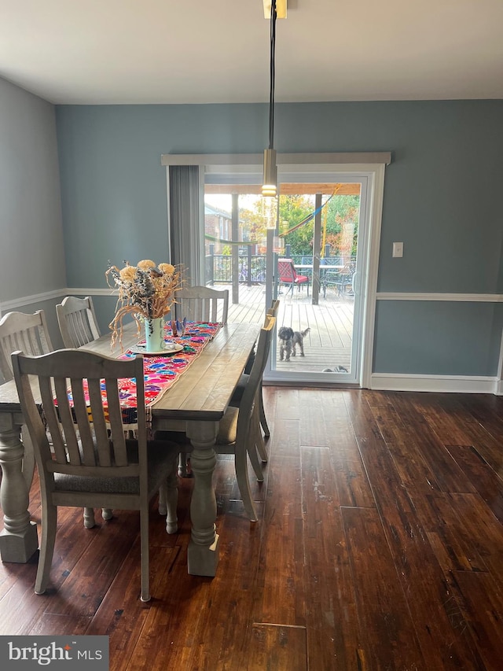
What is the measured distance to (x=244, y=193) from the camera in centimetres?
423

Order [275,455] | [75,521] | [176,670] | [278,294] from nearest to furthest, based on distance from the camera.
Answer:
[176,670] < [75,521] < [275,455] < [278,294]

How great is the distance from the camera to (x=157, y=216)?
165 inches

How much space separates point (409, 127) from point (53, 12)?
282cm

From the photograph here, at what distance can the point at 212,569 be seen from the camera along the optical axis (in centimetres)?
192

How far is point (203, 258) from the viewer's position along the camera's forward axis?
4.27 m

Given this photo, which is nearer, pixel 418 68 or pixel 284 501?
pixel 284 501

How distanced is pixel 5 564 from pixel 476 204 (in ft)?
13.7

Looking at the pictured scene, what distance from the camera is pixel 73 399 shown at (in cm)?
160

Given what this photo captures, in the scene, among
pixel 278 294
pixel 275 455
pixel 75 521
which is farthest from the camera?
pixel 278 294

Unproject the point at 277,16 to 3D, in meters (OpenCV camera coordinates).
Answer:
(0.14, -1.68, 2.42)

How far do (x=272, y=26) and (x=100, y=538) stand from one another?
102 inches

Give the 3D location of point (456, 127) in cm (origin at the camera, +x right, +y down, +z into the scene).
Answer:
(173, -175, 387)

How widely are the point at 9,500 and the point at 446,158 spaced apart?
4010 millimetres

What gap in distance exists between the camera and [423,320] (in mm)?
4195

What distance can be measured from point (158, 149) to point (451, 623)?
396cm

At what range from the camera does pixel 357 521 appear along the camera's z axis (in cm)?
231

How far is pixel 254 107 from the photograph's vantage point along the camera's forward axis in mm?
3973

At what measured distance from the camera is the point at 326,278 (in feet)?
14.1

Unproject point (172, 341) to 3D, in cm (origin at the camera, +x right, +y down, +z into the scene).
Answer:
(-48, 4, 279)

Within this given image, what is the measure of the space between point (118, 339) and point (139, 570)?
134 cm

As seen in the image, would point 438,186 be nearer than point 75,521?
No
